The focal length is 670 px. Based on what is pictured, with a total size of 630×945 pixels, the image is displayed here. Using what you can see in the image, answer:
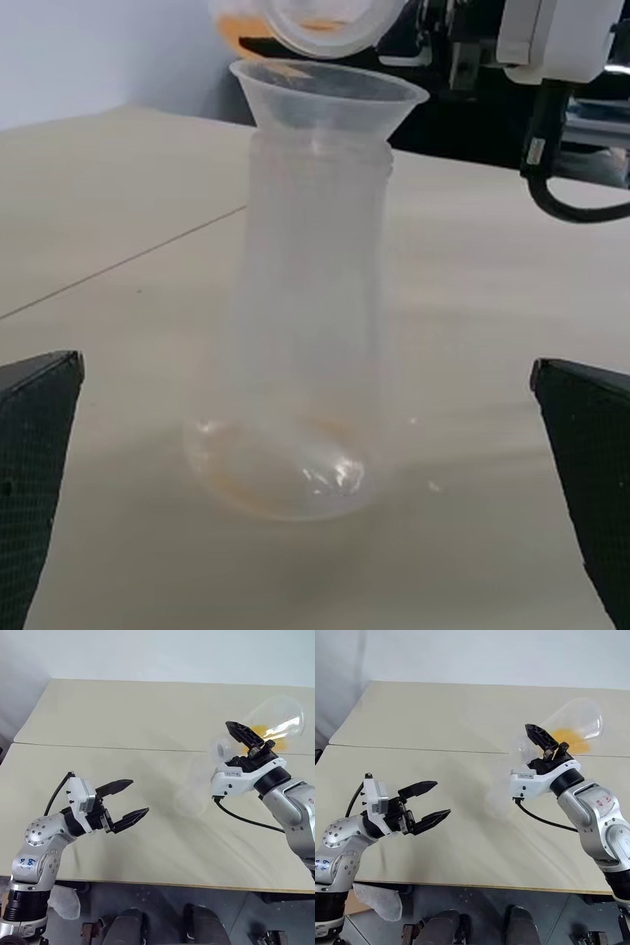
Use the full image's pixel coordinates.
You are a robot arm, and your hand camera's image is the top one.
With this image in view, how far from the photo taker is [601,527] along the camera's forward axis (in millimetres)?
84

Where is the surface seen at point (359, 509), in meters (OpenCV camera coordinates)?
(0.016, 0.070, 0.239)

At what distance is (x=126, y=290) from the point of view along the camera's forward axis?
1.288ft

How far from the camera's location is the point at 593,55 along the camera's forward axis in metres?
0.196

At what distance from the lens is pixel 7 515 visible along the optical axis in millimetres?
70

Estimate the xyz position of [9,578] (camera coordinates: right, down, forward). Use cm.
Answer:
(-3.4, 2.9, 7.0)

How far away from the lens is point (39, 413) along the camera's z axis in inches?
3.20

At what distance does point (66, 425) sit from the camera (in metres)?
0.093

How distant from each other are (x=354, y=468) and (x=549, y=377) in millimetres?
162

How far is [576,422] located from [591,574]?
0.77 inches

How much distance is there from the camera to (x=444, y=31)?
0.711ft

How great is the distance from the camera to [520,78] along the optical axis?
208 millimetres
